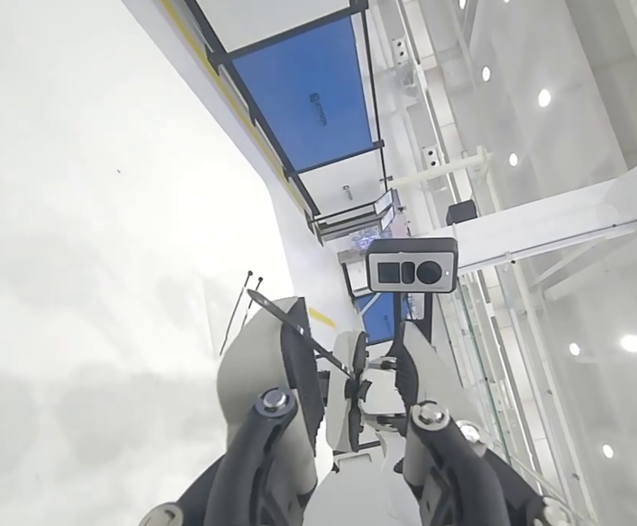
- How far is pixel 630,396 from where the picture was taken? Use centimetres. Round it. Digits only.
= 320
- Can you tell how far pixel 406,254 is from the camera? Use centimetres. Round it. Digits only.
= 25
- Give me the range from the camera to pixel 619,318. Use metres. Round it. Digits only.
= 3.35
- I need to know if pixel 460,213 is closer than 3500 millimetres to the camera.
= Nope
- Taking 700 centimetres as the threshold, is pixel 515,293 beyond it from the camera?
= Nope
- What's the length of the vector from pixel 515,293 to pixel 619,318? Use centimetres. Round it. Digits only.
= 175
